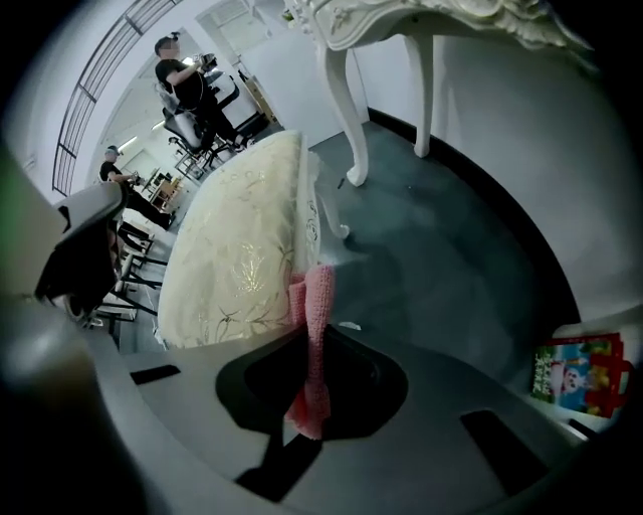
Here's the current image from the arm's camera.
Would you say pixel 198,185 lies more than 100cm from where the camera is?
Yes

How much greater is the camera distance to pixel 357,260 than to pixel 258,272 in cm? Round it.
41

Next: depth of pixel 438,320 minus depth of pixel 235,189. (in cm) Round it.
19

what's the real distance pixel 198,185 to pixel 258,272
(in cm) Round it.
271

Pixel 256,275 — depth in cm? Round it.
11

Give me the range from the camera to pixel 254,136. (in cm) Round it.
170

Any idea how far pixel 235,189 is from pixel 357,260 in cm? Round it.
44

